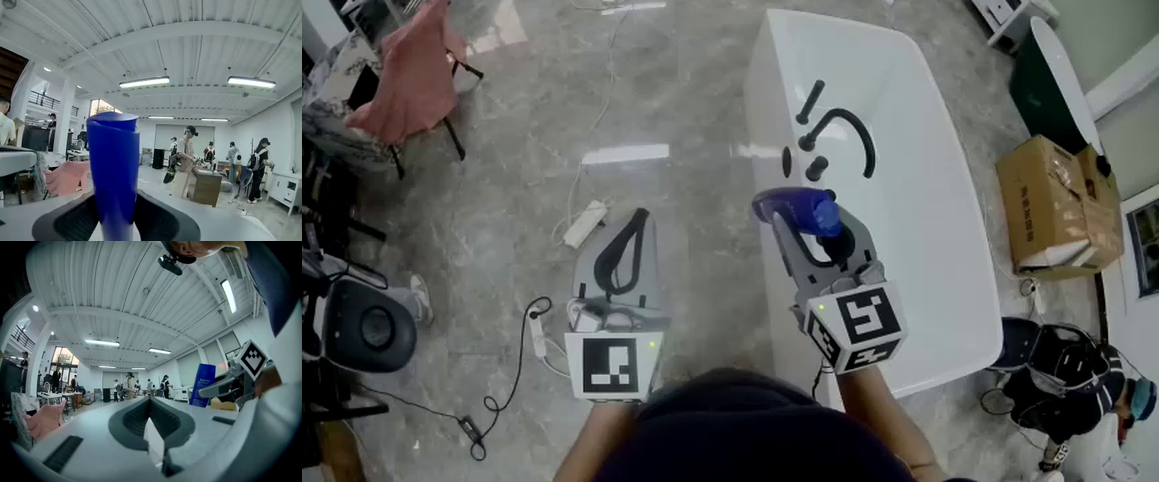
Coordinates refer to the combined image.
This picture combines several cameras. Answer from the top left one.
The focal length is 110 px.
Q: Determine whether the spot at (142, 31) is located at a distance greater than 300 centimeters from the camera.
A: Nope.
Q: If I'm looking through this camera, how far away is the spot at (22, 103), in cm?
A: 128.8 centimeters.
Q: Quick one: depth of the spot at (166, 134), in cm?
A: 574.9 centimeters.
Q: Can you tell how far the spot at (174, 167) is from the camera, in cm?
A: 218.1 centimeters.
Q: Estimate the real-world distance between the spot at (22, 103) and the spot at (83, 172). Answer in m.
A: 1.858 meters.
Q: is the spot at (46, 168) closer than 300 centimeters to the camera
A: Yep.
